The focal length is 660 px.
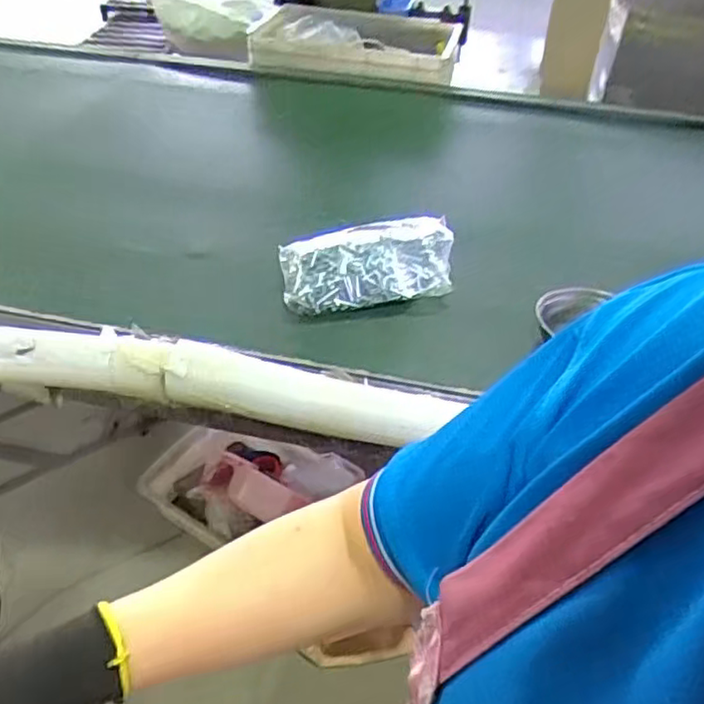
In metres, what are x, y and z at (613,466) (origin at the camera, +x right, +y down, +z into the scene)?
(0.092, 0.040, 0.231)

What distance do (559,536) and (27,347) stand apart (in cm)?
82.0

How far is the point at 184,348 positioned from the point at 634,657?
0.762 meters

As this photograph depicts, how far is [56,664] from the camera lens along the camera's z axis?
0.339 meters

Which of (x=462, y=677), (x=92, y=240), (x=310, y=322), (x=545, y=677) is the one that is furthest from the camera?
(x=92, y=240)

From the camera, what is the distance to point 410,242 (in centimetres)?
103.2

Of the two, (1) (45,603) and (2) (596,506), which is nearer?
(2) (596,506)

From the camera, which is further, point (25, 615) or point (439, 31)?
point (439, 31)

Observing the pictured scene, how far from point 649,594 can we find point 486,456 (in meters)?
0.112

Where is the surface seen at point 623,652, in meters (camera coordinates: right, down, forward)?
(0.083, 0.092, 0.201)

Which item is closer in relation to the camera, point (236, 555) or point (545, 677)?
point (545, 677)

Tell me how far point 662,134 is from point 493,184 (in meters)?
0.368

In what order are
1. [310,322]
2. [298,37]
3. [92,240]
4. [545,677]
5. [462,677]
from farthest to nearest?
[298,37] → [92,240] → [310,322] → [462,677] → [545,677]

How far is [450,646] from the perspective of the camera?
0.244m

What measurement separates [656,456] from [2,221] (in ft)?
4.960

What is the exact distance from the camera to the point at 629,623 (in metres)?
0.204

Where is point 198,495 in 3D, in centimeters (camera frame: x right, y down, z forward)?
(-38.3, 35.7, 163.7)

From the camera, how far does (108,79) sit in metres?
1.747

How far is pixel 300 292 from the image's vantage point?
977 millimetres

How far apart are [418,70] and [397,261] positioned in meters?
0.841

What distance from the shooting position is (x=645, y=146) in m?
1.422

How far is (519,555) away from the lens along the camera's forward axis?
239 mm

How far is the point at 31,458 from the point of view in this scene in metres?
2.024
